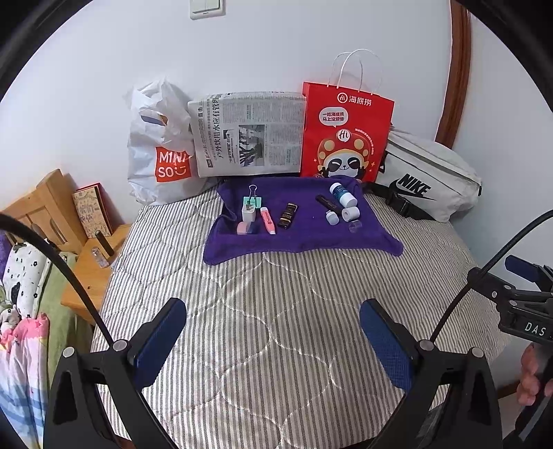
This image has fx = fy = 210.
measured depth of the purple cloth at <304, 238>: 38 cm.
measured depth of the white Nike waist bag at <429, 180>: 44 cm.
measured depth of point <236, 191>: 50 cm.
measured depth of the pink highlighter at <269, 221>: 43 cm.
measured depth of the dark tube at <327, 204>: 48 cm.
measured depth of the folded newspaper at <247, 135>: 45 cm.
